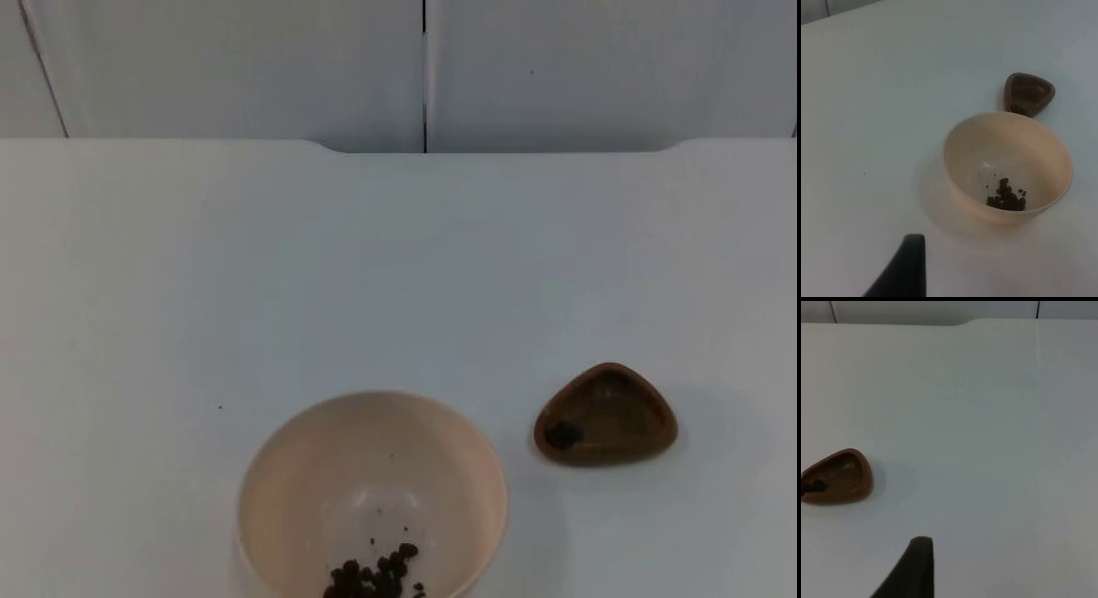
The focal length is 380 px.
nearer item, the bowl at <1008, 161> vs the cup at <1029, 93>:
the bowl
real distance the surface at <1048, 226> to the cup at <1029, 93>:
23 cm
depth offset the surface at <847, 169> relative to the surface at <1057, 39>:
-23 cm
